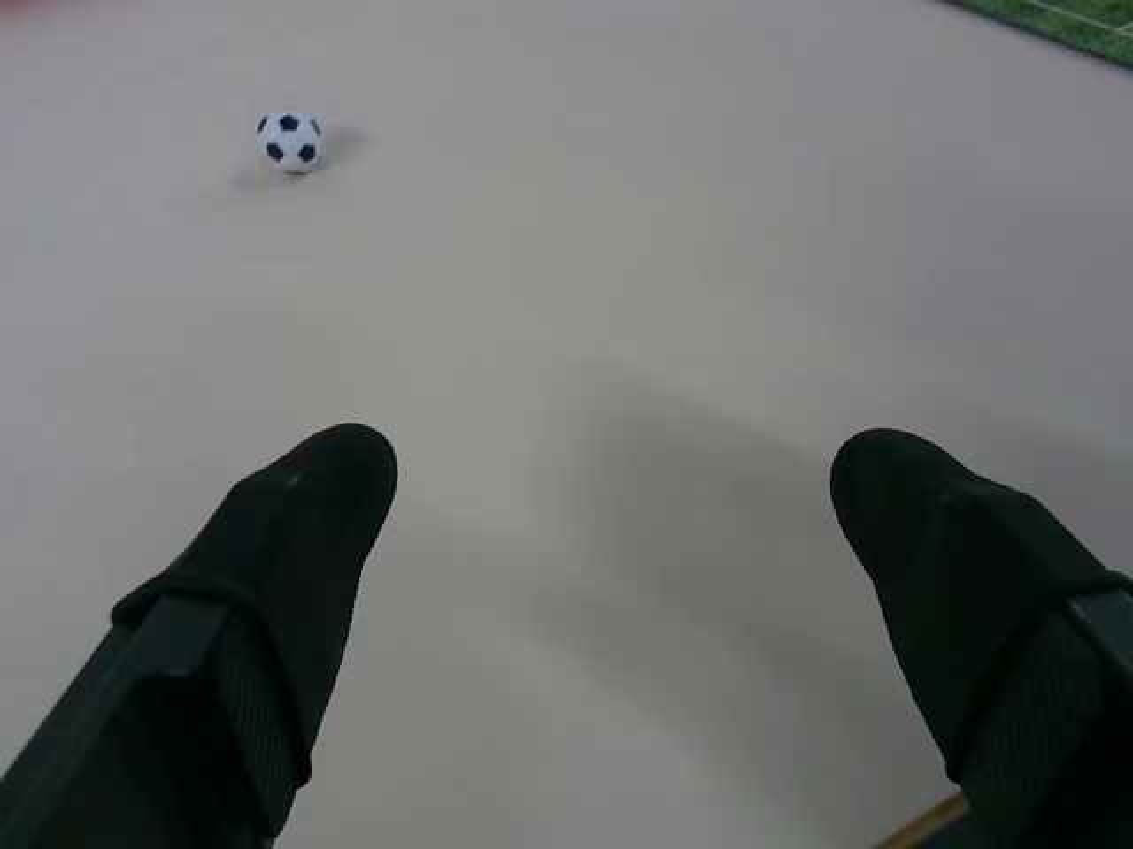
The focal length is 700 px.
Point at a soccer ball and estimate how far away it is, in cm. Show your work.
Pixel: (289, 142)
Edge pixels: (259, 143), (326, 143)
Size in pixels = 326 − 259 = 67 px
Actual size ≈ 2.6 cm
Depth = focal length × actual size ÷ size in pixels = 700 × 2.6 ÷ 67 = 27.2 cm
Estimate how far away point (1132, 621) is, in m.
0.06
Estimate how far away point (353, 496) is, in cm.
9.2
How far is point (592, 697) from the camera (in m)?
0.13
